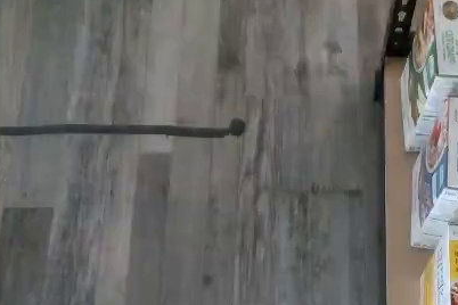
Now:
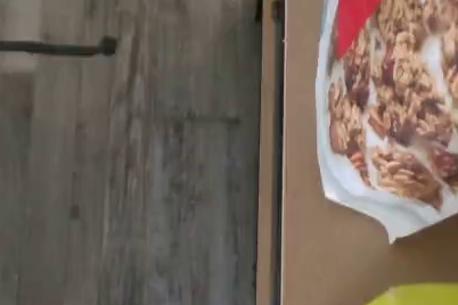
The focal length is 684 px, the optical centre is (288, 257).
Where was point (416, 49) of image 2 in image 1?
out of view
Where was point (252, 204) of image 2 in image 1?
[375, 271]
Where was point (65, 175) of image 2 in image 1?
[198, 246]
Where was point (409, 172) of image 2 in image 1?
out of view
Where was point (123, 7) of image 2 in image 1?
[250, 92]
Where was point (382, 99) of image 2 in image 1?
out of view
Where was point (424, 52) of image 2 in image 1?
out of view
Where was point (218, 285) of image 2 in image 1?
out of view
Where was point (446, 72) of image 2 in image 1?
out of view
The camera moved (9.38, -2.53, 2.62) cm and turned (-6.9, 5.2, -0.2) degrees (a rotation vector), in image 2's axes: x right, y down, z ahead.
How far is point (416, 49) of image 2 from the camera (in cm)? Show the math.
Match in image 1: out of view, so can't triangulate
Estimated depth ≈ 19.9 cm
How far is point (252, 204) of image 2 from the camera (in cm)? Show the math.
Match in image 1: (375, 271)
Lens distortion: small
With the camera's turn undone = (375, 271) rotated by (6.9, -5.2, 0.2) degrees = (313, 189)
Parallax in x = 313 − 252 = 61 px
Pixels from centre = 313 − 288 = 25 px
Depth = (focal length × move right − pixels from centre × move ahead) / parallax = (684 × 9.38 − 25 × 2.62) / 61 = (6415.92 − 65.5) / 61 = 6350.42 / 61 = 104.1 cm
